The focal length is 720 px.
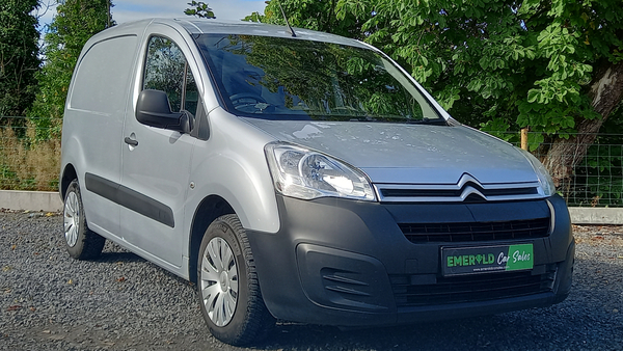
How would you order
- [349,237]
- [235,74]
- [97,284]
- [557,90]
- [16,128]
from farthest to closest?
[16,128]
[557,90]
[97,284]
[235,74]
[349,237]

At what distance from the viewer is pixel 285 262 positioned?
11.3ft

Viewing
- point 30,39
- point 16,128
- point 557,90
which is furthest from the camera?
point 30,39

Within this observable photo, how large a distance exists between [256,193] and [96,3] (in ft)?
65.3

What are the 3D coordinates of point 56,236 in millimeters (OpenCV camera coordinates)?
(-2764, 659, 7852)

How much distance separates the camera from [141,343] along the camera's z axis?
408cm

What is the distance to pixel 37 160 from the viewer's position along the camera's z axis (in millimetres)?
10641

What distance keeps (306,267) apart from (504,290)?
3.42 feet

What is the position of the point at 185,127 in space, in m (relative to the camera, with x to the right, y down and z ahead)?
(-0.74, -0.28, 4.27)

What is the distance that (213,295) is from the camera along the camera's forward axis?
13.2 ft

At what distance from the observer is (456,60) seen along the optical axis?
32.8ft

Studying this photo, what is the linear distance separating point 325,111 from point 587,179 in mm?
7063

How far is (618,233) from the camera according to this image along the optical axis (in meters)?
8.86

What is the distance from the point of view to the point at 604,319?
466 cm

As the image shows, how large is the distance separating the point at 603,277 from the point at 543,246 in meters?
2.67

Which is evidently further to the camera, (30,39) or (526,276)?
(30,39)

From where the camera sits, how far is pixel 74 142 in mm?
6125

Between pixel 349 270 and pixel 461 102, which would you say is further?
pixel 461 102

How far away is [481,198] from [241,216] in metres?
1.20

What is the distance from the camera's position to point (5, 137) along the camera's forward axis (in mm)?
10828

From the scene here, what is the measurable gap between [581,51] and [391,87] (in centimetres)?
530

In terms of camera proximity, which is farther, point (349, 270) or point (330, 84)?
point (330, 84)

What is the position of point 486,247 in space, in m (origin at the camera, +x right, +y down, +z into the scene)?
(0.85, 0.35, 3.50)
